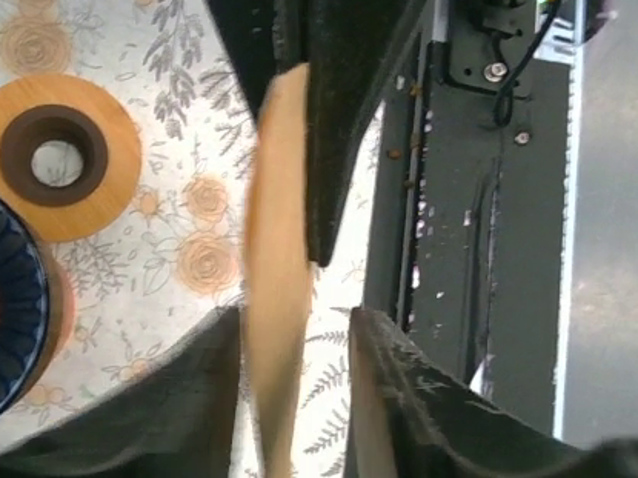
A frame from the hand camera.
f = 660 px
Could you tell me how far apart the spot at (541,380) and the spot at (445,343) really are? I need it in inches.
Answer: I get 3.2 inches.
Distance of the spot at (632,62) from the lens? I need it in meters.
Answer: Close to 0.542 meters.
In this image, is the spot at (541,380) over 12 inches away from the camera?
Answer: Yes.
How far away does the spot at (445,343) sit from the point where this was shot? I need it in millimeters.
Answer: Around 469 millimeters.
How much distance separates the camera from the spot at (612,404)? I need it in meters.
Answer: About 0.503 meters from the camera.
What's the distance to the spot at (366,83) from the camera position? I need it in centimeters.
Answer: The camera is 11.4 centimeters from the spot at (366,83).
